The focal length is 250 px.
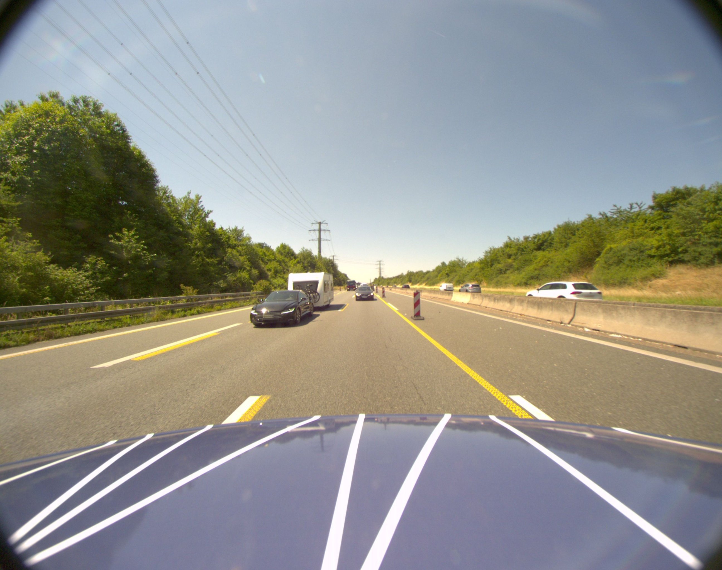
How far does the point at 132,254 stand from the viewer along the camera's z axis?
51.3 feet

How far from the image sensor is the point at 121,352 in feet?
23.2

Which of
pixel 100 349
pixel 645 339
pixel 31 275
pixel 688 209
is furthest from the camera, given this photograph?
pixel 688 209

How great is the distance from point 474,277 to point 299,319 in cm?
6820

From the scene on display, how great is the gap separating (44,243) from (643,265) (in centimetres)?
5169

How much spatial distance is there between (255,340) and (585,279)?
4327cm

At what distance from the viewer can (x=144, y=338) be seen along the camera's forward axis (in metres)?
9.05

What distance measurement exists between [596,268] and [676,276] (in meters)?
9.86

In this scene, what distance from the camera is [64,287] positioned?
12.7 metres

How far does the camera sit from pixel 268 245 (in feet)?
182

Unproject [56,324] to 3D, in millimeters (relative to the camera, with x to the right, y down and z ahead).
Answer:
(-11048, 1316, 9154)

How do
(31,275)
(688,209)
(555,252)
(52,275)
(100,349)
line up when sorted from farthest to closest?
1. (555,252)
2. (688,209)
3. (52,275)
4. (31,275)
5. (100,349)

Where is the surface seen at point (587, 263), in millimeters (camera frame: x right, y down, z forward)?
(33753, -3673, 37997)

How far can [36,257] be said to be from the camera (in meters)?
12.1

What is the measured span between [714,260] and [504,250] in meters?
37.2

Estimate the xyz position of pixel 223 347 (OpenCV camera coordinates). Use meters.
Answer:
(-3.99, 1.72, 7.29)

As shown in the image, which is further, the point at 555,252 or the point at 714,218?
the point at 555,252

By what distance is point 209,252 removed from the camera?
30.1 metres

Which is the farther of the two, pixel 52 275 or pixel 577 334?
pixel 52 275

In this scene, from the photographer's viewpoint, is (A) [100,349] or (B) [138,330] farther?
(B) [138,330]

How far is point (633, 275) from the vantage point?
28.0m

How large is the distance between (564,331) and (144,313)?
18028 millimetres

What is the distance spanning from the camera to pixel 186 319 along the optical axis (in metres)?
14.5
